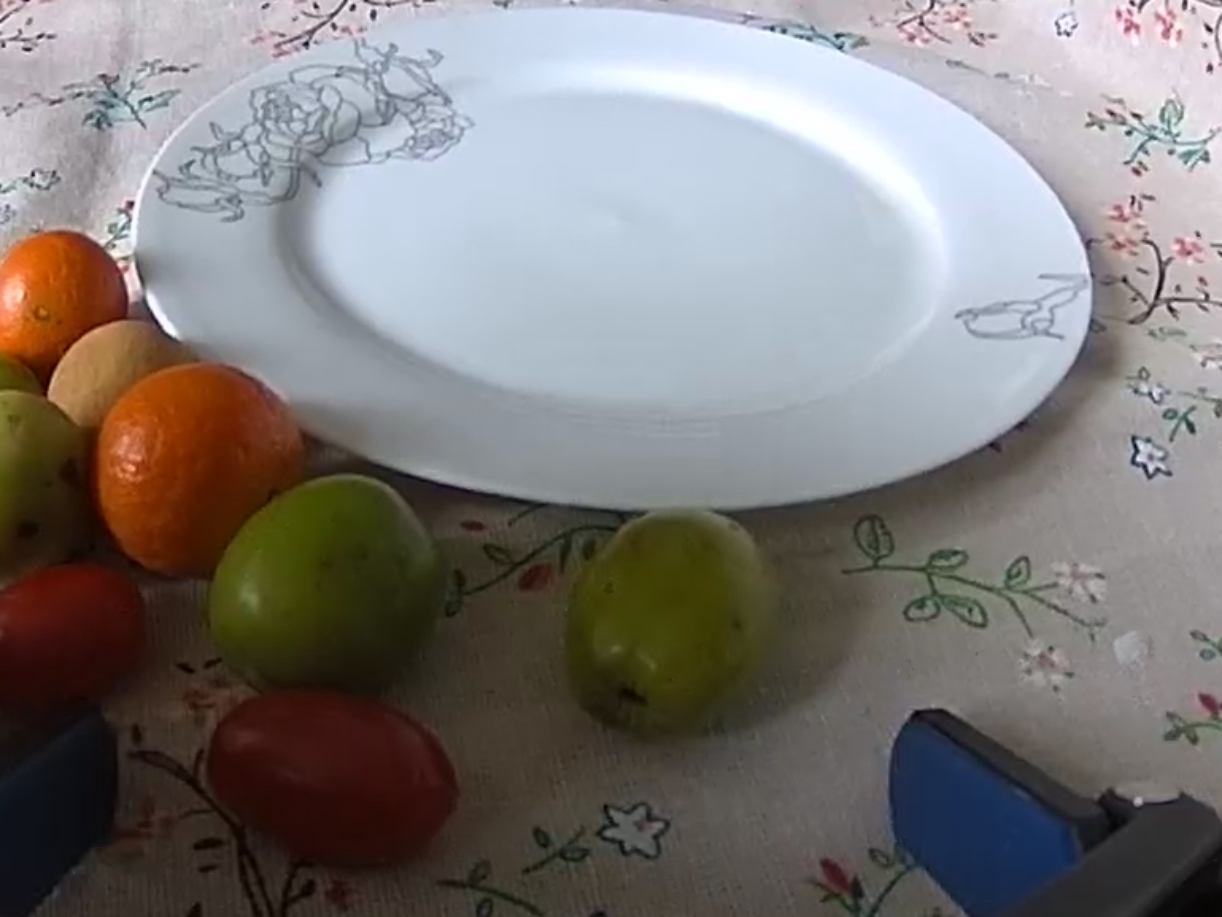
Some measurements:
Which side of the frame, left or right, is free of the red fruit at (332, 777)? right
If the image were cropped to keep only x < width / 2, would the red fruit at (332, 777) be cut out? no
